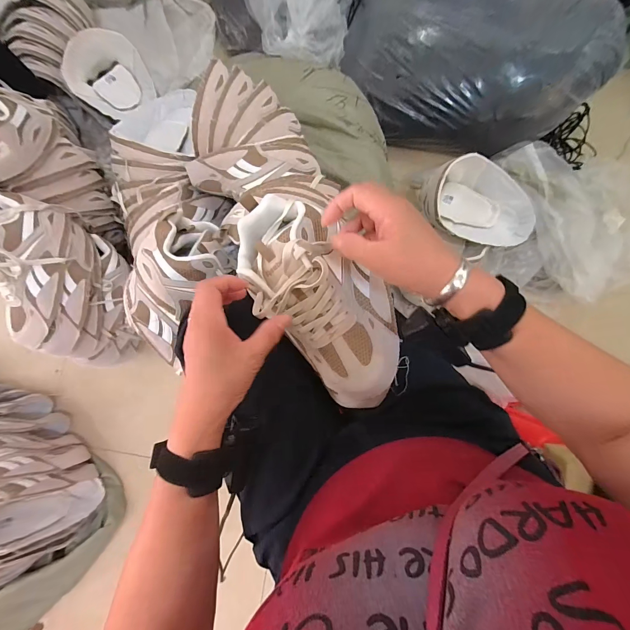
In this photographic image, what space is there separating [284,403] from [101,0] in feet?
3.587

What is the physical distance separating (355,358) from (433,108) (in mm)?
654

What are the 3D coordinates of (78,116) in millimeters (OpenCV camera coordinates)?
(-605, -509, 811)

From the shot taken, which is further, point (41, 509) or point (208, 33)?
point (208, 33)

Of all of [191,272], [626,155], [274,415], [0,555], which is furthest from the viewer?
[626,155]

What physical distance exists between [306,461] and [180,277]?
0.917 ft

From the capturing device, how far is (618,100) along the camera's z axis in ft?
2.542

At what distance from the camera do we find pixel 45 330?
0.519m

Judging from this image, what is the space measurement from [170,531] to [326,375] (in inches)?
8.07

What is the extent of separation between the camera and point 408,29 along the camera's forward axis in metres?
0.680

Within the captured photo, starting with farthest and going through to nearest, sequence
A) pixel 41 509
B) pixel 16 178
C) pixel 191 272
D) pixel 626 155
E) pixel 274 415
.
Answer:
pixel 626 155, pixel 41 509, pixel 16 178, pixel 191 272, pixel 274 415

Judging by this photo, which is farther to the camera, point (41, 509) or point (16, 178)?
point (41, 509)

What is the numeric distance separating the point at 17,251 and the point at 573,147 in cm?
113.6

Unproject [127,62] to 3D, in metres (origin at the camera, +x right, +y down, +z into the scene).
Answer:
(-0.427, -0.573, 0.720)

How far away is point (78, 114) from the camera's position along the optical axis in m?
0.808

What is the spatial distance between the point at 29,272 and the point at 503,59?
93.3 centimetres

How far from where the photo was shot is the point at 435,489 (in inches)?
9.35

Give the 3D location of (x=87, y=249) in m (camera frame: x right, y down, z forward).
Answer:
(-0.383, -0.110, 0.533)

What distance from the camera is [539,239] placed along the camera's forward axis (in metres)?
0.711

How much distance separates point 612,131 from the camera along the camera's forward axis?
806 millimetres

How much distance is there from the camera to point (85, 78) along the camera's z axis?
703mm

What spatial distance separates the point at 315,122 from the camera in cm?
60.2

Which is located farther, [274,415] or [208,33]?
[208,33]
